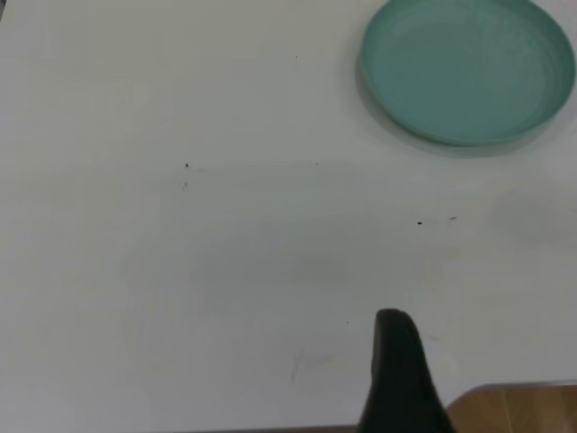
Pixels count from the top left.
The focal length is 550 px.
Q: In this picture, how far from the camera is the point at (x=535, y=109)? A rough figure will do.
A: About 51 centimeters from the camera.
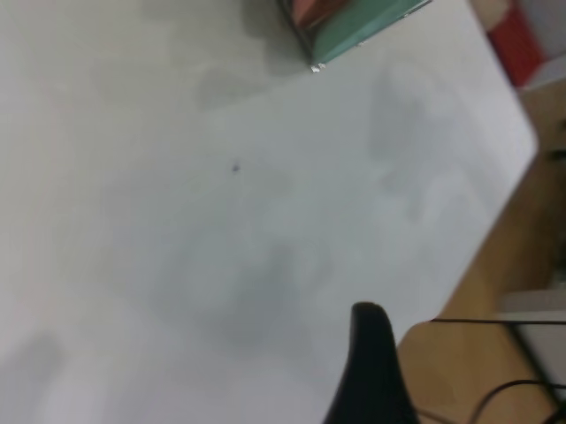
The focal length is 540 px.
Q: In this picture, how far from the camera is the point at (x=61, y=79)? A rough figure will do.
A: About 37 centimeters from the camera.
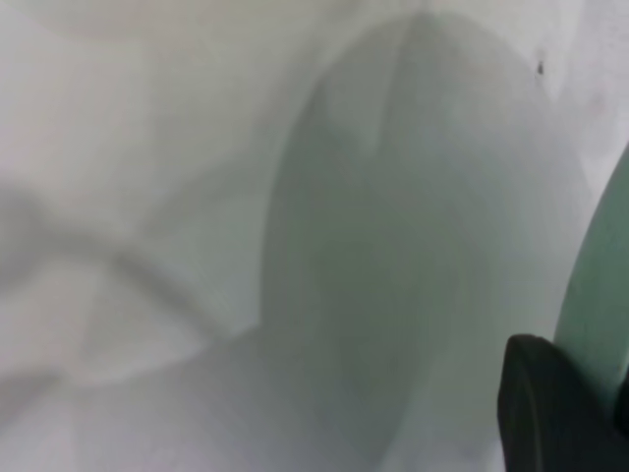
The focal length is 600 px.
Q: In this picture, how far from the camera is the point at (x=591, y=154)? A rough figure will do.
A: About 29 centimeters from the camera.
